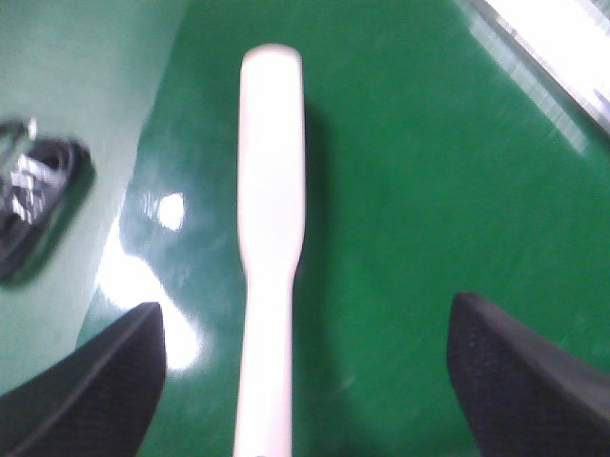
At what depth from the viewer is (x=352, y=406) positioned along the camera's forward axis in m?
0.28

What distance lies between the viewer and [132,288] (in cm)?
29.8

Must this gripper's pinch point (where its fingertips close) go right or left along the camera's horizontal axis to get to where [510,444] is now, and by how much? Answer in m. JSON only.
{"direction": "right", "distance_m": 0.039}

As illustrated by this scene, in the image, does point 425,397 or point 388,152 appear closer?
point 425,397

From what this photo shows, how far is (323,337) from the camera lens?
290mm

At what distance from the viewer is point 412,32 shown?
14.45 inches

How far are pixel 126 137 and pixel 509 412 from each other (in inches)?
12.02

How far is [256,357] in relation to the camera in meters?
0.22

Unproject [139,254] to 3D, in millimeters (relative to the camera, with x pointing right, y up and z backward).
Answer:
(-108, -28, -305)

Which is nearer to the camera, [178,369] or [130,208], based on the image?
[178,369]

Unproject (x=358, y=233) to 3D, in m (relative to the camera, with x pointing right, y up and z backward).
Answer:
(0.035, -0.015, -0.311)

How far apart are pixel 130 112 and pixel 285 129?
0.13m

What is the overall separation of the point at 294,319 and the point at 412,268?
0.271 ft

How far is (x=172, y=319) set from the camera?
0.29m

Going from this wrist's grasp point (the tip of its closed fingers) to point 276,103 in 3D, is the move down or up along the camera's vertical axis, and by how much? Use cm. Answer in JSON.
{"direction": "up", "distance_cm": 9.4}

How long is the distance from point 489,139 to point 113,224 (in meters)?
0.27

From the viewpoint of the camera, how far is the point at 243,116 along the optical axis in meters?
0.28

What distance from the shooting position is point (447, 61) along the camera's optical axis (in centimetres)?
35.8

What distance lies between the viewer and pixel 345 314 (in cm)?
29.4

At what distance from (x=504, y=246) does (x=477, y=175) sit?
0.05 metres

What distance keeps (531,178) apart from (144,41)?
0.30 metres

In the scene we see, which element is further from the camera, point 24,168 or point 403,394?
point 24,168

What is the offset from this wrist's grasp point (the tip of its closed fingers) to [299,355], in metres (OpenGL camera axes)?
(-0.004, -0.058, -0.166)

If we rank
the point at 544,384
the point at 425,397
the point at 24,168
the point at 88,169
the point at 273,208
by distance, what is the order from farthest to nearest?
the point at 88,169 > the point at 24,168 > the point at 425,397 > the point at 273,208 > the point at 544,384

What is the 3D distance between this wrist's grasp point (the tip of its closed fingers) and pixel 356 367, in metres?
0.18

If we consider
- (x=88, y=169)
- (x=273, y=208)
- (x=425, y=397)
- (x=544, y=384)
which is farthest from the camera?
(x=88, y=169)

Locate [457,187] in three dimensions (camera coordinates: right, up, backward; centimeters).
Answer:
(10.4, 1.7, -32.4)
